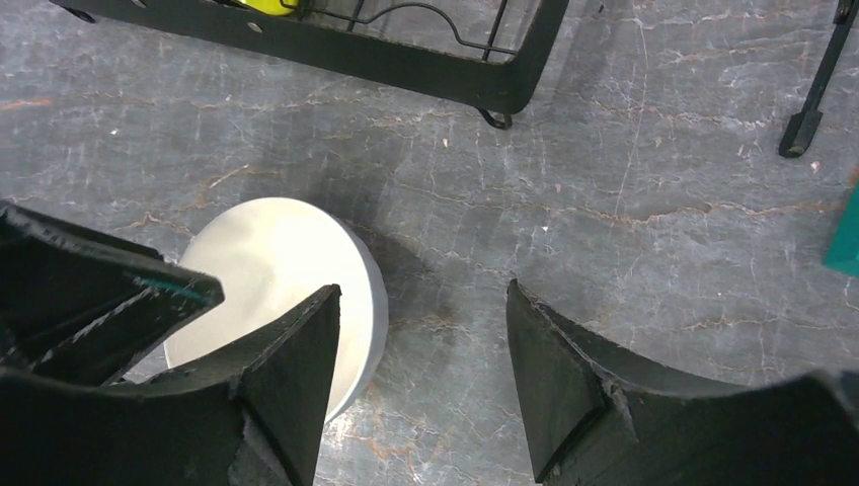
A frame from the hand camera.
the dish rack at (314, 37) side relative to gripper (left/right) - Left
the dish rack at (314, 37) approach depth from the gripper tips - 5.8 inches
